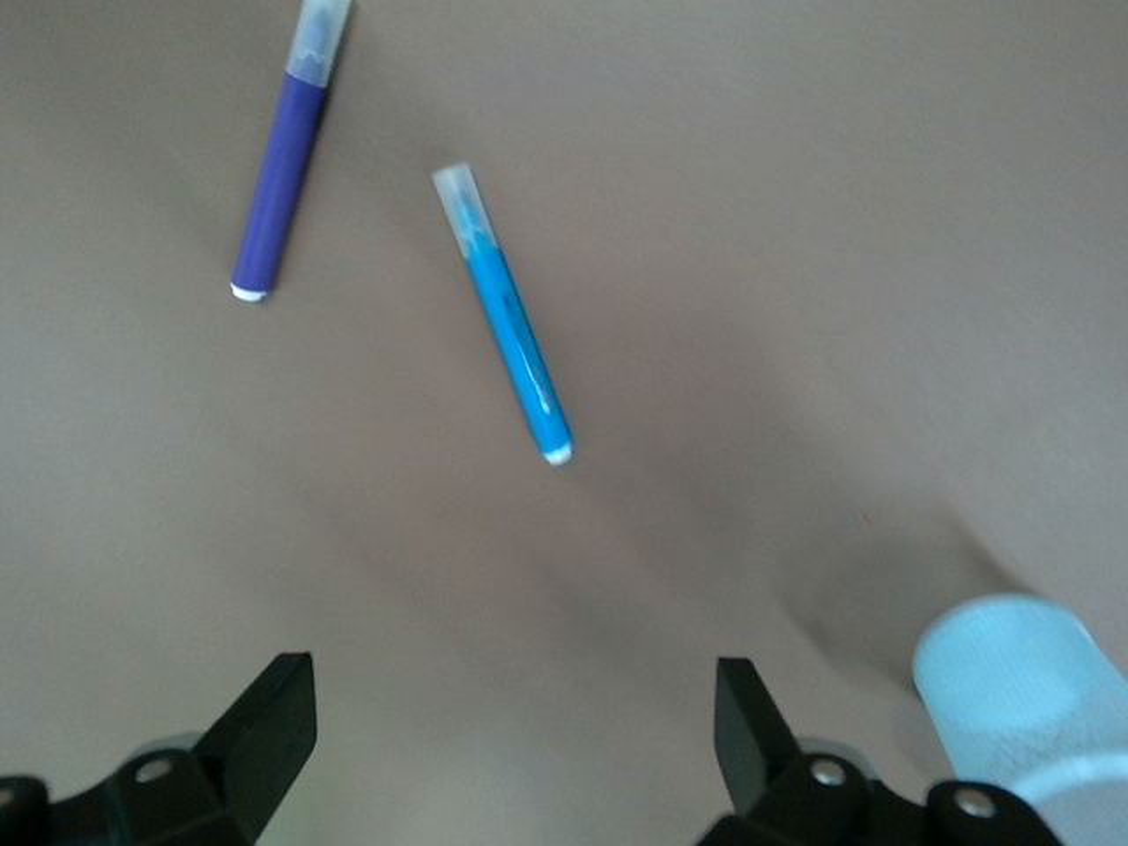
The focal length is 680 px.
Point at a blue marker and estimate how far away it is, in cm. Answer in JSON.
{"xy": [506, 318], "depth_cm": 29.0}
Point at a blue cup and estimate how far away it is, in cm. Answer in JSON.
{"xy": [1031, 697], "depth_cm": 26.5}
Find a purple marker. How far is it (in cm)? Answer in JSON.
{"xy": [284, 159], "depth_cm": 27.4}
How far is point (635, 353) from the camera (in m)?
0.30
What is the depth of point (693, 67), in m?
0.25
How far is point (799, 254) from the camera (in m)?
0.27
